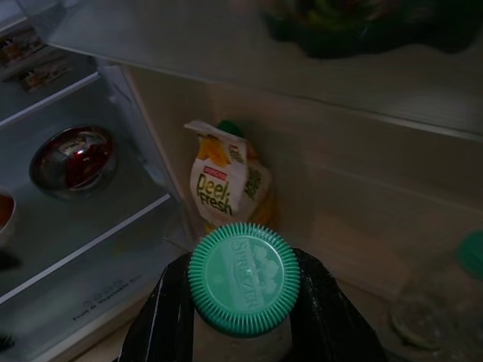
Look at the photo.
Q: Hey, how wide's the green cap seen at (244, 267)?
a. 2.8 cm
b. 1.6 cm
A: a.
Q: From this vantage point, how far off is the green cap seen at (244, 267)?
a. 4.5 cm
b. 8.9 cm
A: b.
